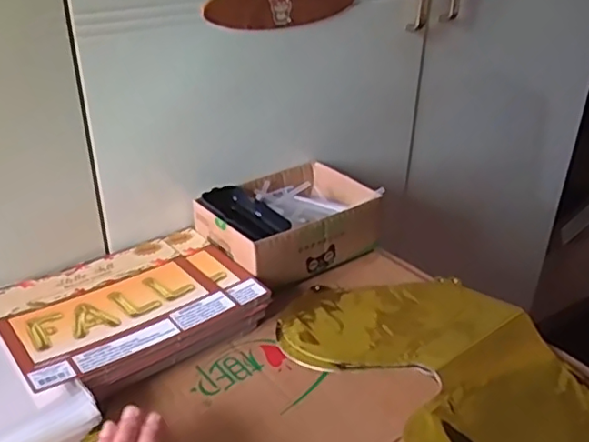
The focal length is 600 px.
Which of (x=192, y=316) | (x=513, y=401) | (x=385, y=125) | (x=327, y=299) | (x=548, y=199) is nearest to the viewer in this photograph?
(x=513, y=401)

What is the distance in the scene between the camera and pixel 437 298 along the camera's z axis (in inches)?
25.60

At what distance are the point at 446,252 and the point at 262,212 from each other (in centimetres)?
70.1

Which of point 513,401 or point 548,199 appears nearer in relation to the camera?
point 513,401

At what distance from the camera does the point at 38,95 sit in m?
0.573

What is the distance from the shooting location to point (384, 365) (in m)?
0.559

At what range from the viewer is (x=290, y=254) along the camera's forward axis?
64.2 centimetres

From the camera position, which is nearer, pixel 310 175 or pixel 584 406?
pixel 584 406

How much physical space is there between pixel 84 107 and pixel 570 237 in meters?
1.628

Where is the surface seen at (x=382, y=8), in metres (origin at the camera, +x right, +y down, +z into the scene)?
(0.113, -0.274, 0.778)

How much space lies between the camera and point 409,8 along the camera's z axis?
2.527ft

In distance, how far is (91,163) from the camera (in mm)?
616

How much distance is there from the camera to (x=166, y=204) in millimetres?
721

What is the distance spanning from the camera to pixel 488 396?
0.512 m

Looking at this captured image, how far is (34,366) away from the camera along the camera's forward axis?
504 mm

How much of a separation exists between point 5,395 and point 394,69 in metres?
0.621

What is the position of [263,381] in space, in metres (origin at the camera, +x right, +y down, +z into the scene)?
(-0.028, 0.144, 0.542)

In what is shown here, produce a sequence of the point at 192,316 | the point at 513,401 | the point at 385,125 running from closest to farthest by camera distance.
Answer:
the point at 513,401 < the point at 192,316 < the point at 385,125

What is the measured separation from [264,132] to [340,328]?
0.343m

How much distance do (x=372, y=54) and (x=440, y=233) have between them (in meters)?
0.535

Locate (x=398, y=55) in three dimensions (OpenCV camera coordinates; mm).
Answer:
(142, -227, 824)

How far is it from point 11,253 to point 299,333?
0.999 ft
